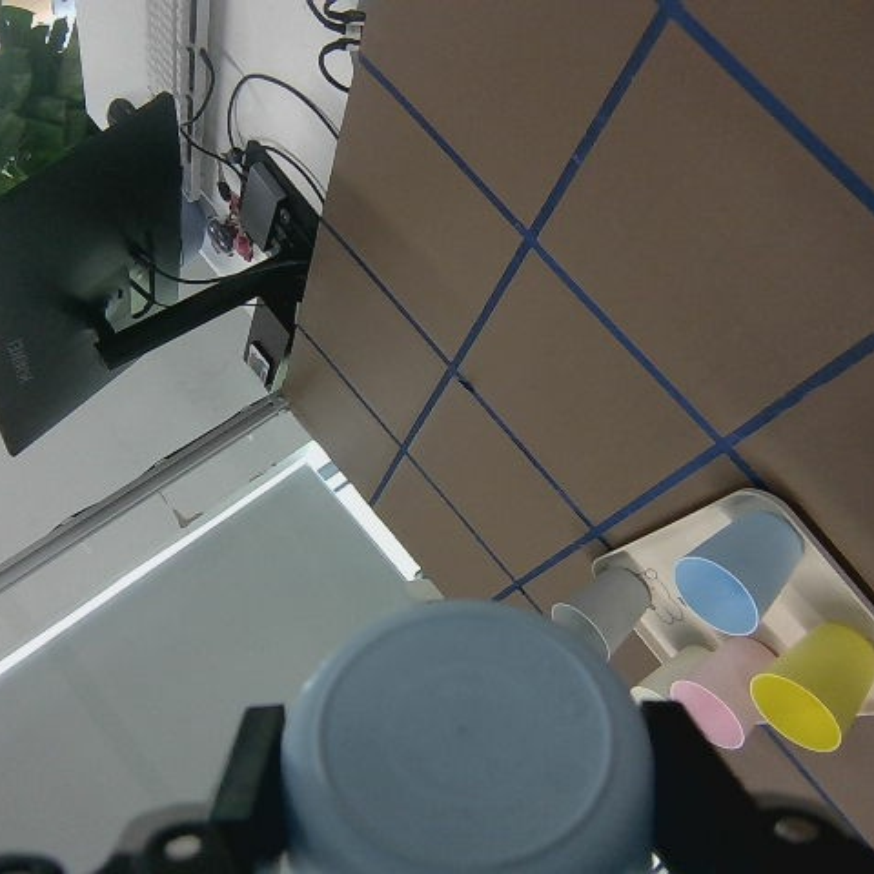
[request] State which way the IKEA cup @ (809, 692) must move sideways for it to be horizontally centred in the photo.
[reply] left
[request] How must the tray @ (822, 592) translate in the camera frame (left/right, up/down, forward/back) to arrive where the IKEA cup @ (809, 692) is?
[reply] left by 3.4 cm, down by 6.7 cm, back by 4.9 cm
